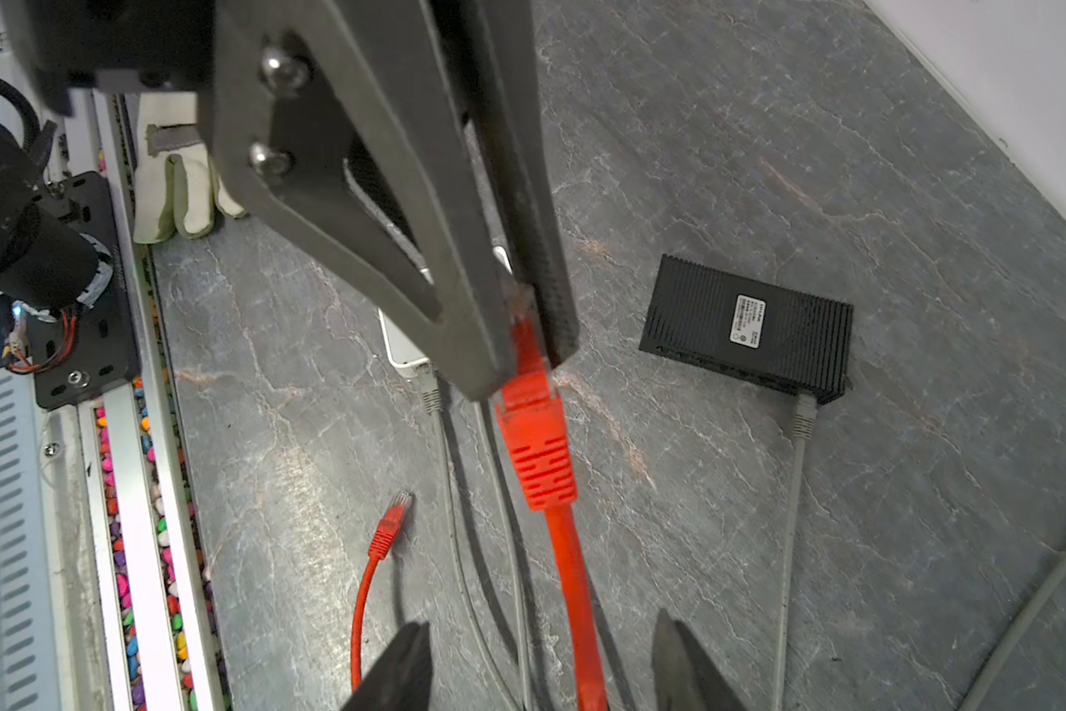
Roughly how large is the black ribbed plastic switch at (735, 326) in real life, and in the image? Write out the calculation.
Physical span ≈ 13.9 cm
Edge pixels: (650, 304), (847, 357)
Span in pixels = sqrt((847 - 650)^2 + (357 - 304)^2) = 204 px
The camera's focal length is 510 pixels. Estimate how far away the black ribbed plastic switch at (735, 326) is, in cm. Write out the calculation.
Depth = focal length * physical span / span in pixels = 510 * 13.9 / 204 = 34.8 cm
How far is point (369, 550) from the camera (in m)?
0.34
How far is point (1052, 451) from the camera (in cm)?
35.3
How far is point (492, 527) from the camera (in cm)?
34.6
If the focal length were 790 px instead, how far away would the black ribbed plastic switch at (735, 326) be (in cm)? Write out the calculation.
Depth = focal length * physical span / span in pixels = 790 * 13.9 / 204 = 53.8 cm
